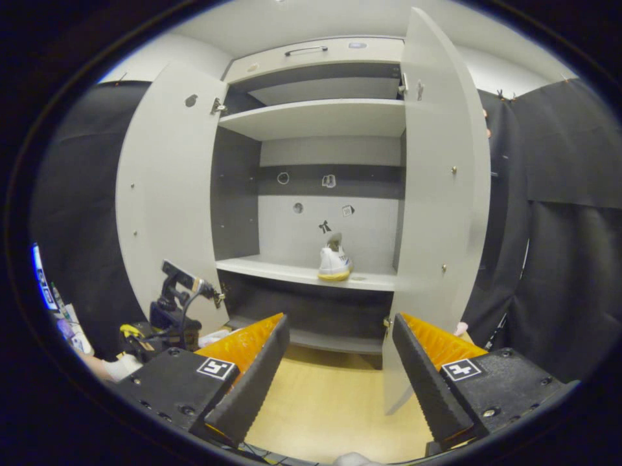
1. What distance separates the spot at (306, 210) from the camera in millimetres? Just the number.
697
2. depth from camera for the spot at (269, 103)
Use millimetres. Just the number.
619
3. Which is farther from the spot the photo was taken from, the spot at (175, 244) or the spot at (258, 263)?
spot at (258, 263)
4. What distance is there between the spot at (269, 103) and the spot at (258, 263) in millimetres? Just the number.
643
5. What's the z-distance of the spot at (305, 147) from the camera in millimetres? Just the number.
658
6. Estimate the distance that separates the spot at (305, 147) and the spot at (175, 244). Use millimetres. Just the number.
527
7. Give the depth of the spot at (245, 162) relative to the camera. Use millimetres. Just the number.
626
